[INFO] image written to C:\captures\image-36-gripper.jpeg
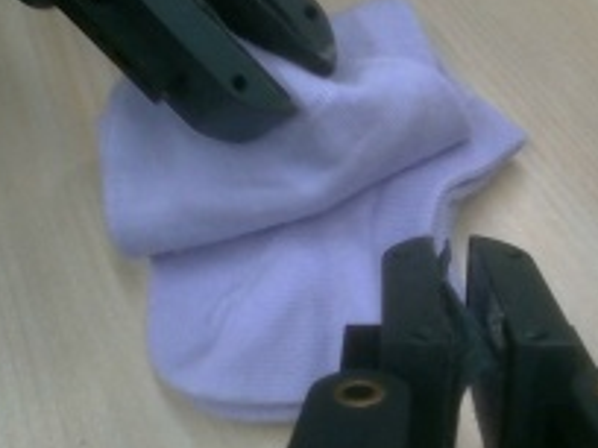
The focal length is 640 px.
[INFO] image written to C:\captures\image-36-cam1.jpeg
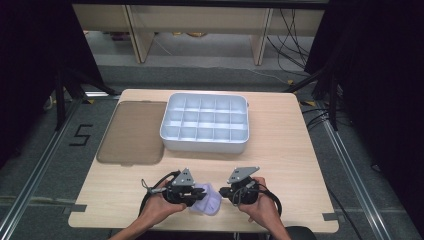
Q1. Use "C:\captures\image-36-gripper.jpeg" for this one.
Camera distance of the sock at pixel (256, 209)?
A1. Roughly 143mm

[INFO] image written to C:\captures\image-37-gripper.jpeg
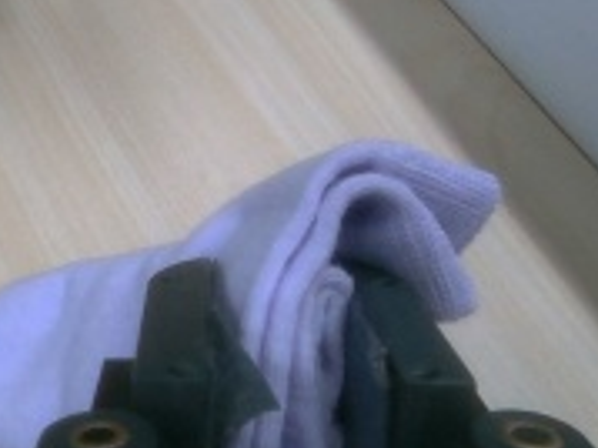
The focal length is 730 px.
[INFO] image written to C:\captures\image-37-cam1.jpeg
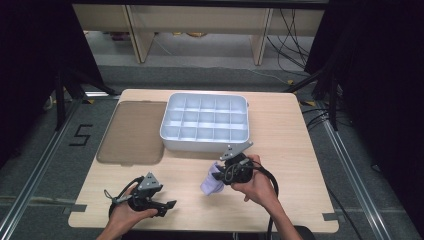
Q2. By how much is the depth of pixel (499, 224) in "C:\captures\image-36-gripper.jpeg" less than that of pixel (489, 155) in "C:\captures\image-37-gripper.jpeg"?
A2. 82mm

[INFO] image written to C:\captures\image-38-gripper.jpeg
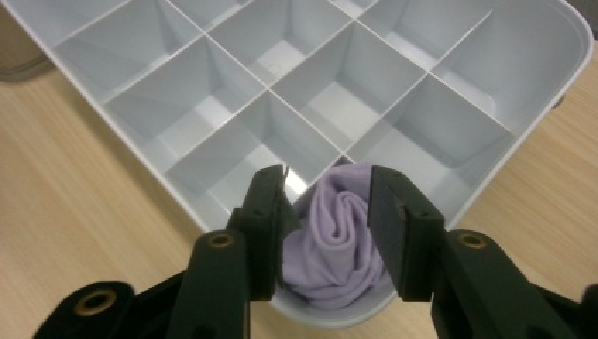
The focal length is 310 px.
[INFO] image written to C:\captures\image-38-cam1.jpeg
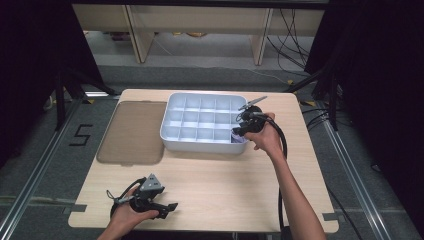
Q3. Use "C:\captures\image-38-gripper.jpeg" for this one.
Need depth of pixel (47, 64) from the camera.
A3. Roughly 257mm

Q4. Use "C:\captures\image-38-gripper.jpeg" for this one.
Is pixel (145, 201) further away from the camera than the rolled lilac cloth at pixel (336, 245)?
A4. Yes

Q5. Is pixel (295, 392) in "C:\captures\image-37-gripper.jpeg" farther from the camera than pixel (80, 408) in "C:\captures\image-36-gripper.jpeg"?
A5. No

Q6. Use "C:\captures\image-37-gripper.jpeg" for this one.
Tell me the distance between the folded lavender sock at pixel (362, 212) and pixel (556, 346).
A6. Roughly 129mm

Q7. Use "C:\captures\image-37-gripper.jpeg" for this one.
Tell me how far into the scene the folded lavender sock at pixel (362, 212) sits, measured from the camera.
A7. Roughly 95mm

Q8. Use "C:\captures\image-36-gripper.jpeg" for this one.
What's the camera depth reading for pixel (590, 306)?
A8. Roughly 136mm

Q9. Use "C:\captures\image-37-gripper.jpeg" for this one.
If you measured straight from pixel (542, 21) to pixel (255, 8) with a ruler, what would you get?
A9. Roughly 94mm

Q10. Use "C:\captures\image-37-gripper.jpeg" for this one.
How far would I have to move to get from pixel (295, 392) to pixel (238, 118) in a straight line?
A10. Roughly 162mm

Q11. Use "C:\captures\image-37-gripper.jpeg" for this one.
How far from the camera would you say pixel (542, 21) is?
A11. Roughly 216mm

